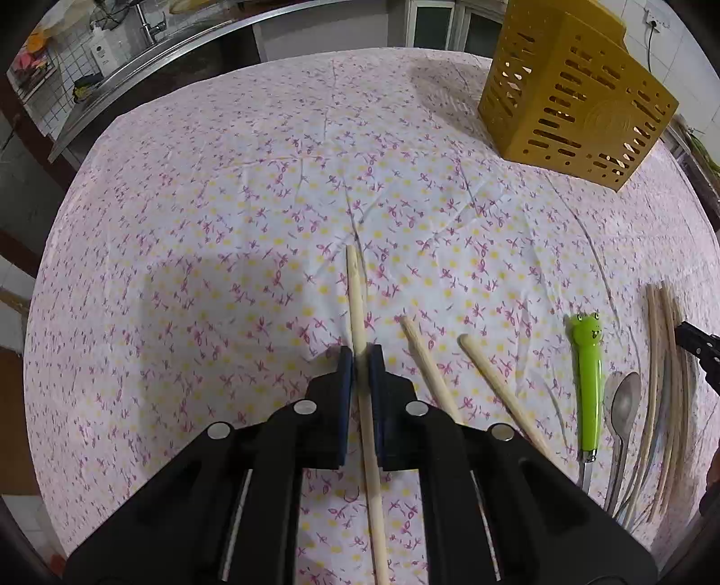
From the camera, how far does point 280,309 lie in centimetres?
12.9

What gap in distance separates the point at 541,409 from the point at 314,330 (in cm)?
12.4

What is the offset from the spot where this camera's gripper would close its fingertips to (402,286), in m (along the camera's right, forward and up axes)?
(0.021, 0.003, 0.035)

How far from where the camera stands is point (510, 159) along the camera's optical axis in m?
0.17

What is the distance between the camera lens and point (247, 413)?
0.11 metres

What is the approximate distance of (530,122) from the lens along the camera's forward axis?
139 mm

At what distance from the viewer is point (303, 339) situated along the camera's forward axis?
124mm

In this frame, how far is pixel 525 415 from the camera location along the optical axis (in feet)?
0.36

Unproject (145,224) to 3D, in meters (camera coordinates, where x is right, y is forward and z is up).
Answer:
(-0.150, 0.148, 0.043)

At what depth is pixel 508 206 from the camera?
0.15 meters

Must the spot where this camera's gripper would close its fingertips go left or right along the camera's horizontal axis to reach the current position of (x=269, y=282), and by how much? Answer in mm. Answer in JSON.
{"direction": "left", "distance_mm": 44}

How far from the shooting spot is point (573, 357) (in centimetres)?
11.9

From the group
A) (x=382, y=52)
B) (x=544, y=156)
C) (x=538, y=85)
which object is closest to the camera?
(x=538, y=85)

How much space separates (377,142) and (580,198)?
0.551 feet

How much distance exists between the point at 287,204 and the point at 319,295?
0.193 ft

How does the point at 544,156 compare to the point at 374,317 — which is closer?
the point at 374,317

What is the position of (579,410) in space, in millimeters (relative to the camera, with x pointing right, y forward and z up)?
(124, 108, -70)

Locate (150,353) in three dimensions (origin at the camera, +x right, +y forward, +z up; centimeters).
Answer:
(-11.6, 11.9, -3.7)

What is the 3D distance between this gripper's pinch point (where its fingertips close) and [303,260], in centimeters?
5.6

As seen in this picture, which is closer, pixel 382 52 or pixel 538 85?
pixel 538 85

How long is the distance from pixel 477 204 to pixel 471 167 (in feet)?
0.11

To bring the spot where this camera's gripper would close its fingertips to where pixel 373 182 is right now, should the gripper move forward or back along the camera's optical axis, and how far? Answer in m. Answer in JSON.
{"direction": "forward", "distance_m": 0.027}

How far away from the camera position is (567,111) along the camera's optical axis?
0.12 m

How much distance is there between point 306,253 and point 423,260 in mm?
60

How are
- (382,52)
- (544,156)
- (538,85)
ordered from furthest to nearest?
(382,52), (544,156), (538,85)

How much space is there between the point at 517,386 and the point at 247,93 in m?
0.32

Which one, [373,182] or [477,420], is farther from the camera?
[373,182]
